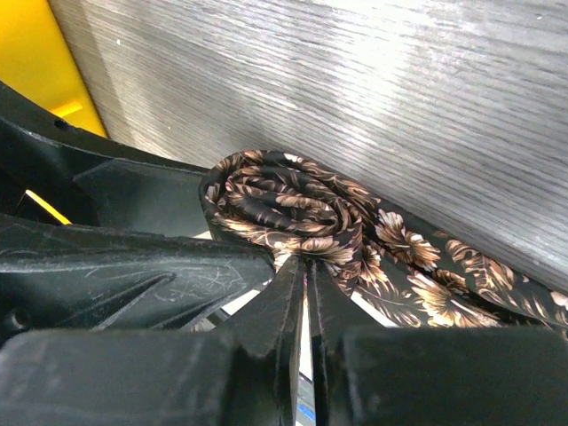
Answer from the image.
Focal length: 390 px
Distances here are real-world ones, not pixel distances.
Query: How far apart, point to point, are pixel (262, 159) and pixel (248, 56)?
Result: 3.7 centimetres
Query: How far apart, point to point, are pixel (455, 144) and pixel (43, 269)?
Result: 11.5 centimetres
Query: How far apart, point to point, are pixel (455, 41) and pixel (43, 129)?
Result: 13.8 centimetres
